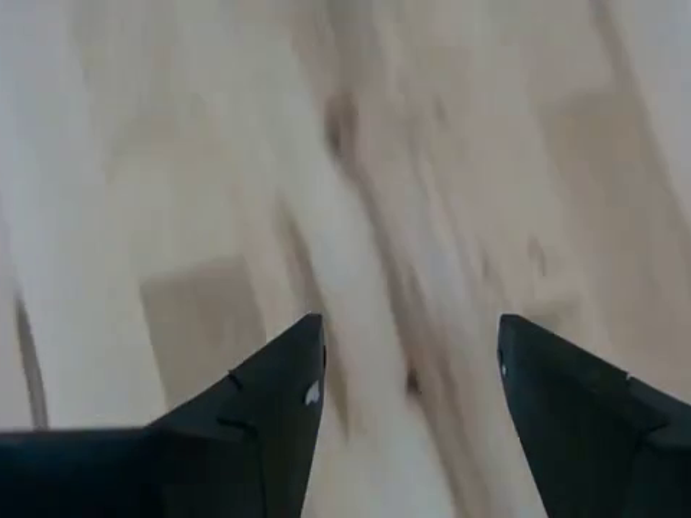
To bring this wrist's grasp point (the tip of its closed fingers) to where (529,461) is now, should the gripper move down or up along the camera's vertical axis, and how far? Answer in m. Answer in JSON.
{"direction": "down", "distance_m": 0.022}

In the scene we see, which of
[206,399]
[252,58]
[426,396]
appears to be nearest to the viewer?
[206,399]

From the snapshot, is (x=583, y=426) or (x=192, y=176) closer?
(x=583, y=426)

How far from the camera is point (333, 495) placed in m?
0.181

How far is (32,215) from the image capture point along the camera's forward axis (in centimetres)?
20.0

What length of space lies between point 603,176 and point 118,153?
0.205 metres

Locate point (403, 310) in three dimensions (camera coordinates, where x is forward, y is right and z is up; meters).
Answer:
(0.188, 0.024, -0.021)

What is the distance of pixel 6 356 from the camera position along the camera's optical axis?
194mm

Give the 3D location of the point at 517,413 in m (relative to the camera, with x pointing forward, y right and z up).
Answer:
(0.095, 0.036, -0.032)

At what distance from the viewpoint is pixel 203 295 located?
0.193 metres

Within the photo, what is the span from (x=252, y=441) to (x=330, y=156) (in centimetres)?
15.6

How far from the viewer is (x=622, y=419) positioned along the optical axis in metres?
0.060

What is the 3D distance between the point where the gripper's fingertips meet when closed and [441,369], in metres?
0.083

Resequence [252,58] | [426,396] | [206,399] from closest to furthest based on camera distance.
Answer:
1. [206,399]
2. [426,396]
3. [252,58]

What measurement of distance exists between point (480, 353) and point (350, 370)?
0.172ft

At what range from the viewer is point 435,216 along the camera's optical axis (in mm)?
192

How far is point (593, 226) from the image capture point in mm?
188

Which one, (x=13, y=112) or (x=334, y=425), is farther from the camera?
(x=13, y=112)

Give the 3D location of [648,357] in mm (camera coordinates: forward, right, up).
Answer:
(181, 124, -40)

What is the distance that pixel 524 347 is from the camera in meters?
0.089

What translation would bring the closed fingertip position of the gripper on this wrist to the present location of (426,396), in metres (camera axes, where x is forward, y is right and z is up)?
(0.076, 0.014, -0.037)

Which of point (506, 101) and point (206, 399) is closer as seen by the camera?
point (206, 399)

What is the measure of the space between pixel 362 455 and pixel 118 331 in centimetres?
10.9

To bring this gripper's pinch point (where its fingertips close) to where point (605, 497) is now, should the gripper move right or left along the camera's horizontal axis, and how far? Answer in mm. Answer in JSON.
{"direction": "right", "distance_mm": 19}

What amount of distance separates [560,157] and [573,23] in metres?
0.063

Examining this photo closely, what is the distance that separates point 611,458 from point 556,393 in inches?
0.62

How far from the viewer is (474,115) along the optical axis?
19.6 centimetres
